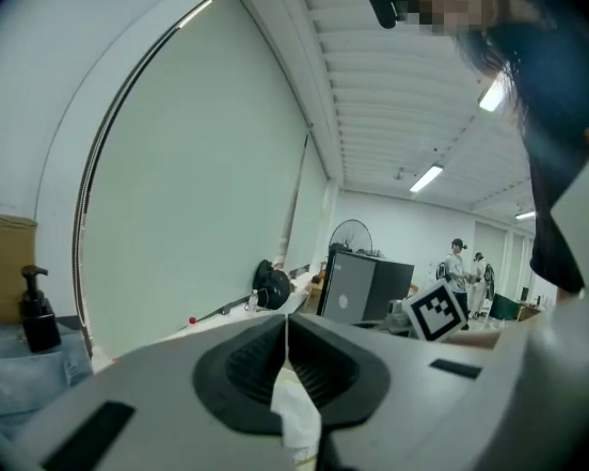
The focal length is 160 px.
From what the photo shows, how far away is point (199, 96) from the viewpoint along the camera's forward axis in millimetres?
526

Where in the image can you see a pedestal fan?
(349, 237)

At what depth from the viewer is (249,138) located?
0.943 meters

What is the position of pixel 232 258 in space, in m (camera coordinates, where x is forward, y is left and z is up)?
(1.047, 0.427, -0.162)

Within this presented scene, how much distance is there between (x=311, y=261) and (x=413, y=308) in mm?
3250

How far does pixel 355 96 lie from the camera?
59.70 inches

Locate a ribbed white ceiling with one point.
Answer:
(391, 81)

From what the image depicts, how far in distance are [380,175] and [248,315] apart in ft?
12.108

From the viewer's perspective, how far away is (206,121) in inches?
24.21

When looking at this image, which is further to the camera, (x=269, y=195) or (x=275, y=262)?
(x=275, y=262)

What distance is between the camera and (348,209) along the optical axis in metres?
4.008

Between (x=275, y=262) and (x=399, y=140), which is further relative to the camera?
(x=399, y=140)

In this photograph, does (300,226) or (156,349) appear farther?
(300,226)

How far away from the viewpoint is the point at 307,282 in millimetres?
2628

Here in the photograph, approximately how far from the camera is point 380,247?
370.2 centimetres

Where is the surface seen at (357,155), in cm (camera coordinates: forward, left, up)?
(277.0, -121.4, 151.3)

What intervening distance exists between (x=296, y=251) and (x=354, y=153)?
211.7cm

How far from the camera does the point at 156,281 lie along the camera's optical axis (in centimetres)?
53.2

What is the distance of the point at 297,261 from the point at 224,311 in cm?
152.9
